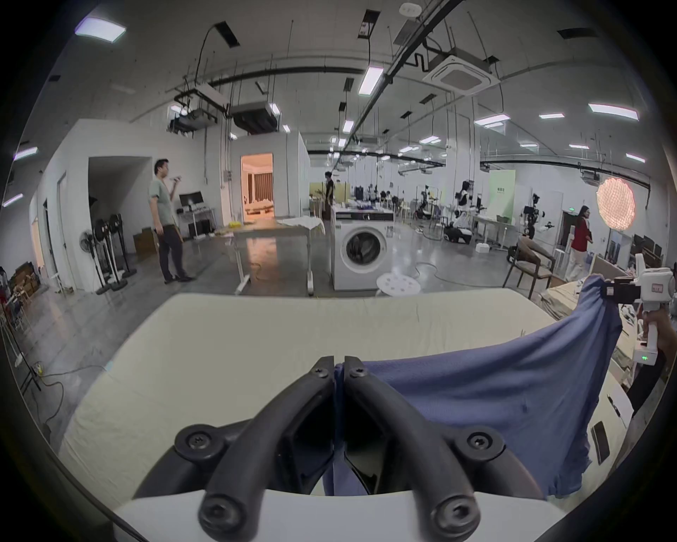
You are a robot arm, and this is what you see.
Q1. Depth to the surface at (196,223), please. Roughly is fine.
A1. About 4.6 metres from the camera.

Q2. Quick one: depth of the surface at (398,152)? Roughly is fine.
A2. That's 7.0 metres.

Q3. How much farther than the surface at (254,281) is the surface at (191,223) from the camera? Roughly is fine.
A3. Around 2.2 metres, I think.

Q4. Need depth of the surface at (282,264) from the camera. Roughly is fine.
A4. Roughly 2.9 metres.

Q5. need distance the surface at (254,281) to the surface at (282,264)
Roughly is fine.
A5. Roughly 0.6 metres in a straight line.

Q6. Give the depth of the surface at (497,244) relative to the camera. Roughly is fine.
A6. I'd estimate 4.5 metres.

